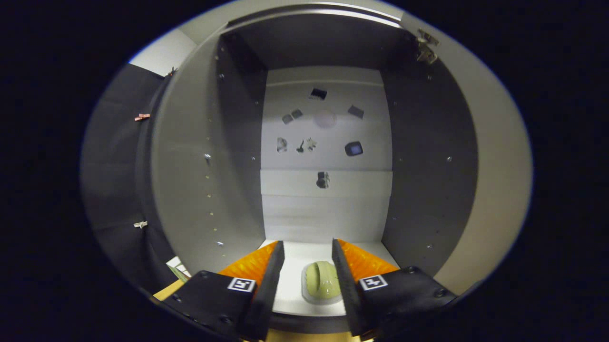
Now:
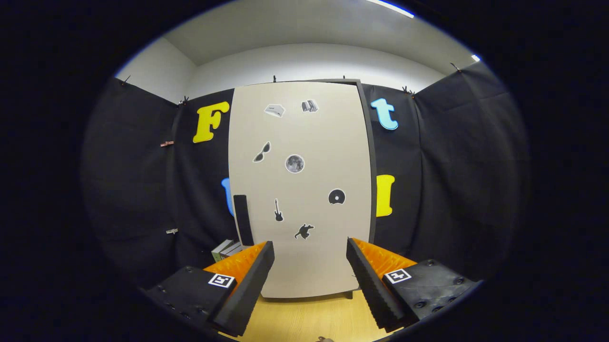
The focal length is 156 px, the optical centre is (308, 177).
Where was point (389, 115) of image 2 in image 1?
hidden
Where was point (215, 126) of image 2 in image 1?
hidden
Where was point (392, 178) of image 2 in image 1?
hidden
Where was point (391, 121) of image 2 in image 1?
hidden
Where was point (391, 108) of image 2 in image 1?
hidden
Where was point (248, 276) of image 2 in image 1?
on the gripper
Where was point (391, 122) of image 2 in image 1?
hidden
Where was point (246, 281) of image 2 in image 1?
on the gripper
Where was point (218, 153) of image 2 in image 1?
hidden
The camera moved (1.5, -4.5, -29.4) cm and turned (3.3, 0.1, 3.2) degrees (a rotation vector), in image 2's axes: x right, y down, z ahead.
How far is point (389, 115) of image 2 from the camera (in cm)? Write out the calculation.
Same point in image 1: hidden, so can't triangulate
Depth by eye ≈ 88.0 cm
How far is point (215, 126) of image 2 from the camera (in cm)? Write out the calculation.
Same point in image 1: hidden, so can't triangulate
Depth by eye ≈ 77.4 cm
